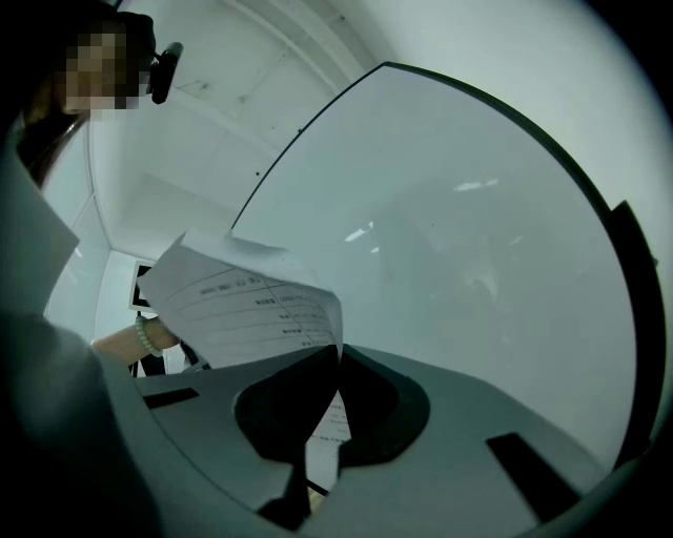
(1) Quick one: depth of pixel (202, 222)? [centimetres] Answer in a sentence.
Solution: The depth of pixel (202, 222) is 241.7 centimetres.
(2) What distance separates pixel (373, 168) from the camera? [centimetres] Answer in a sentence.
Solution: The range from the camera to pixel (373, 168) is 21.5 centimetres.
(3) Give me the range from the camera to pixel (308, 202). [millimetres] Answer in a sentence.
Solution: The distance from the camera to pixel (308, 202) is 314 millimetres.
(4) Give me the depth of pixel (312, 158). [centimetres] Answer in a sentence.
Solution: Seen from the camera, pixel (312, 158) lies at a depth of 34.9 centimetres.
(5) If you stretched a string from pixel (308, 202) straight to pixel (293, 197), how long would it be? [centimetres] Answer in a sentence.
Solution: In the real scene, pixel (308, 202) and pixel (293, 197) are separated by 7.6 centimetres, point to point.
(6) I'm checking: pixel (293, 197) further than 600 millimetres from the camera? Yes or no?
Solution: No.
